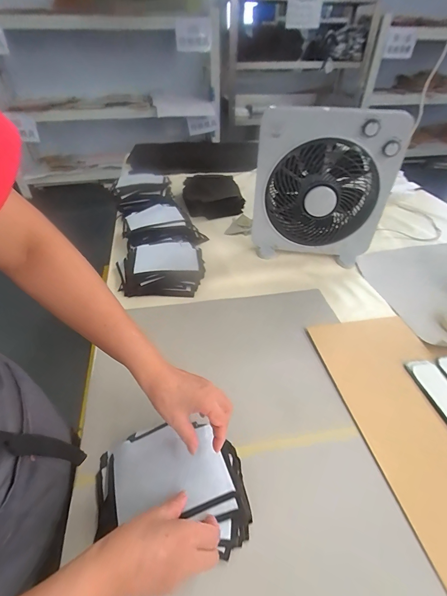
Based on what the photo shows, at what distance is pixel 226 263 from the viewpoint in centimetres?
85.1

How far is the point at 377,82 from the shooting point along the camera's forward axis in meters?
2.174

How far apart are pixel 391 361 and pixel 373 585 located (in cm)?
35.6

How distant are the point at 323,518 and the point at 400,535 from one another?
97 millimetres

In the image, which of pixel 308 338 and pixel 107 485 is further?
pixel 308 338

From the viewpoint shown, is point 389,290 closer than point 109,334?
No

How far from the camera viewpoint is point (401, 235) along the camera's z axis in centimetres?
90.4

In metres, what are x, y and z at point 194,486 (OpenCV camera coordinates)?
(-0.041, 0.262, 0.419)

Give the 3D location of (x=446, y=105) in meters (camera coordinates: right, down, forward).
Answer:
(1.514, -1.308, 2.050)

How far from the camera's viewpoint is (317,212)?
0.740 metres

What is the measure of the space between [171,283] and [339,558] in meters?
0.589

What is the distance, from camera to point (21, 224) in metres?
0.314

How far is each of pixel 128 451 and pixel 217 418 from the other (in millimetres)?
164

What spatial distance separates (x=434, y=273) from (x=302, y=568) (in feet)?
2.265

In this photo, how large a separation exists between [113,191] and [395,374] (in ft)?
3.070

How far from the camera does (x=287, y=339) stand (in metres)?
0.677

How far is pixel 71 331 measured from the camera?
0.694 metres

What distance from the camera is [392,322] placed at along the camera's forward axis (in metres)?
0.672

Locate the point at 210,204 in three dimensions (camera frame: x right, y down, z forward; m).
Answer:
(-0.043, -0.315, 1.011)

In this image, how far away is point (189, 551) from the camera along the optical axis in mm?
319

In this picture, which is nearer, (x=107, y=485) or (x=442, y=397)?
(x=107, y=485)

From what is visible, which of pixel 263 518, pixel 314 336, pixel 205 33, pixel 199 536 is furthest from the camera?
pixel 205 33

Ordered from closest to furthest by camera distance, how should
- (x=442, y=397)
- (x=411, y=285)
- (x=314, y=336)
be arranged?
(x=442, y=397)
(x=314, y=336)
(x=411, y=285)
